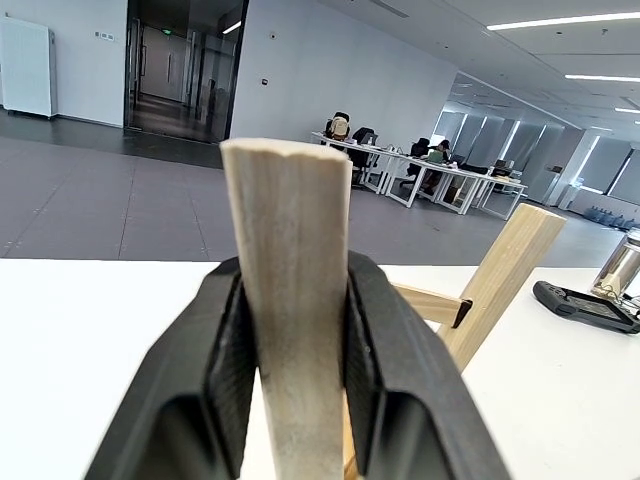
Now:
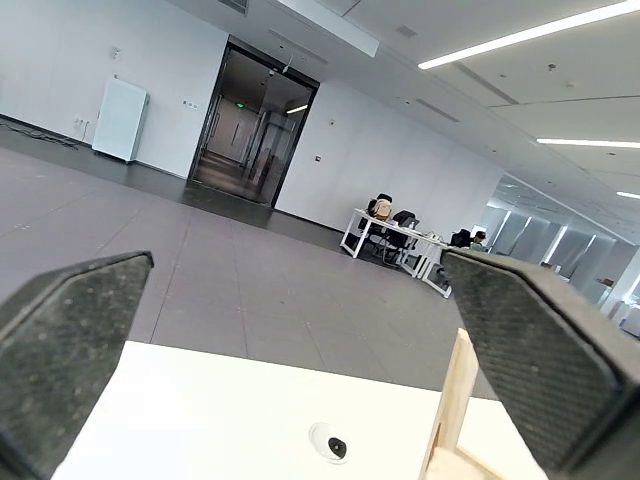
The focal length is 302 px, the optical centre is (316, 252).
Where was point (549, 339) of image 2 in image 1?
on the gripper
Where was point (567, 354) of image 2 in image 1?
on the gripper
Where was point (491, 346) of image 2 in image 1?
on the gripper
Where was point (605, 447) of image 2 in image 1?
on the gripper
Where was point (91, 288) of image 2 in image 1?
on the gripper
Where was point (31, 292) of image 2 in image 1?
on the gripper
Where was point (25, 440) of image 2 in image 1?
on the gripper
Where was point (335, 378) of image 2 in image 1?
hidden
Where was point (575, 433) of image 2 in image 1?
on the gripper
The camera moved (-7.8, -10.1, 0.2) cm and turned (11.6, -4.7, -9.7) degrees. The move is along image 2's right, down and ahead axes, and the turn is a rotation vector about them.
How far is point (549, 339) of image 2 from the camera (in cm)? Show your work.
In image 1: it moves with the camera, so can't triangulate
Depth by eye ≈ 5.5 cm
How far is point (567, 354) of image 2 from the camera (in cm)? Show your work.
In image 1: it moves with the camera, so can't triangulate
Depth by eye ≈ 5.1 cm
